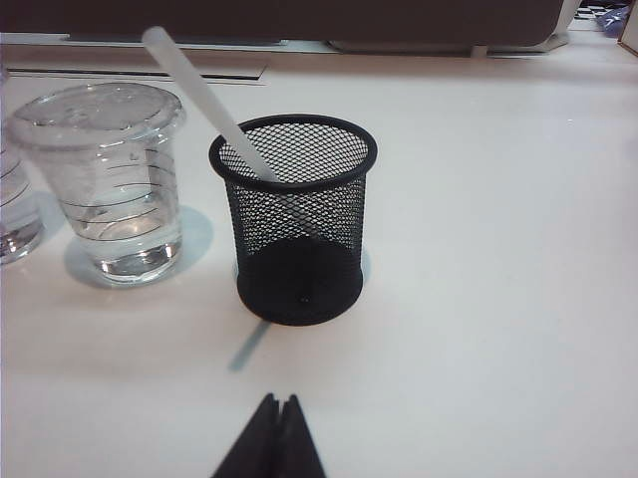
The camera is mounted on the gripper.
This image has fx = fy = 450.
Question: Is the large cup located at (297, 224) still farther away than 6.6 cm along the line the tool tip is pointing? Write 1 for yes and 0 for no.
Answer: 1

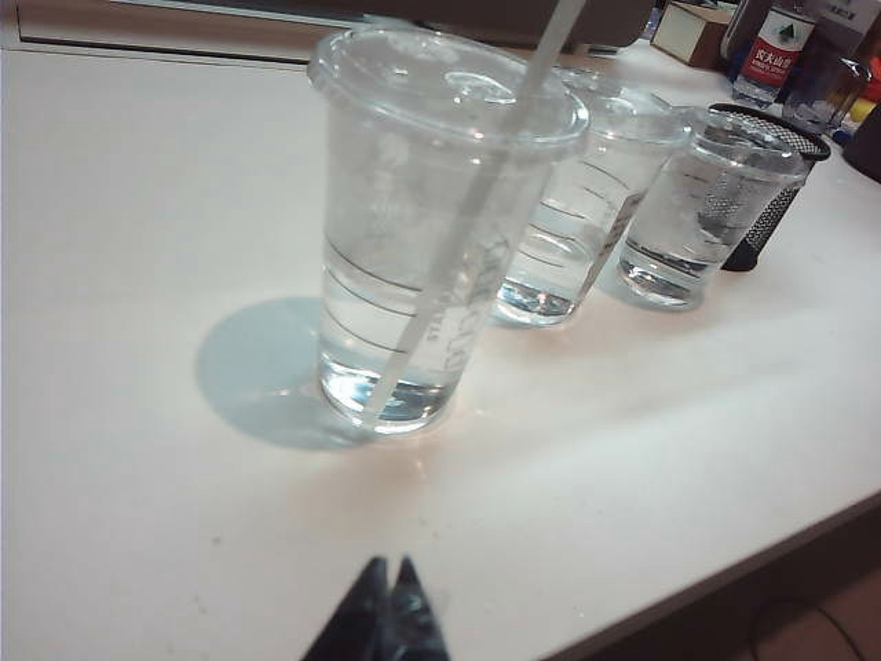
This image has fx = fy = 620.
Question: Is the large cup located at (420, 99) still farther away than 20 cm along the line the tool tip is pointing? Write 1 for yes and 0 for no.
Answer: 0

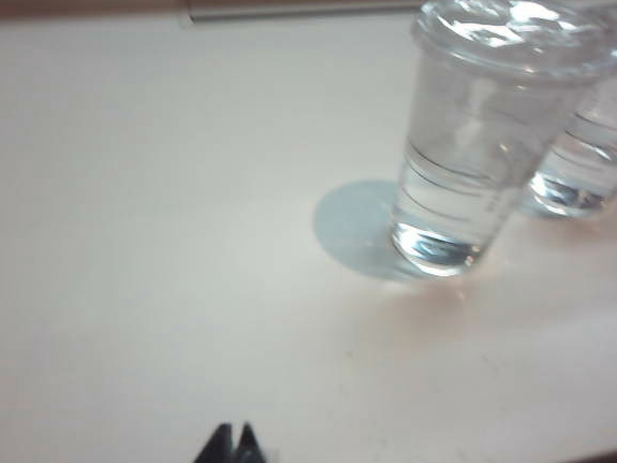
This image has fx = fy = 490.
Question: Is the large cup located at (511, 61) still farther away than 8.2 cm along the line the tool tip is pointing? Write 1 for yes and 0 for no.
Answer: 1

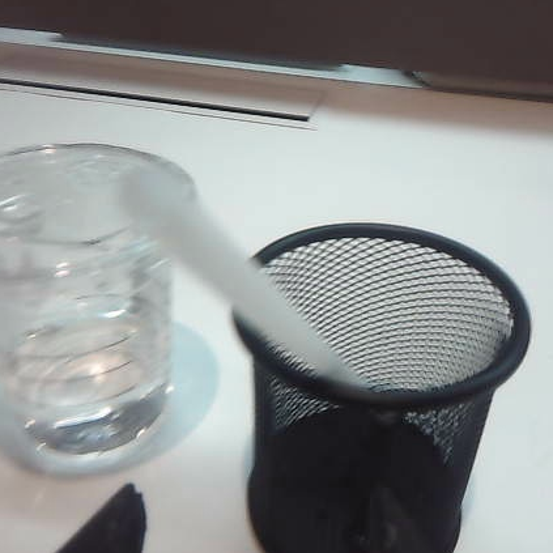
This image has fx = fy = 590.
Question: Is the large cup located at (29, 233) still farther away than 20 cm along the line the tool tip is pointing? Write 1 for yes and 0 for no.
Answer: 0

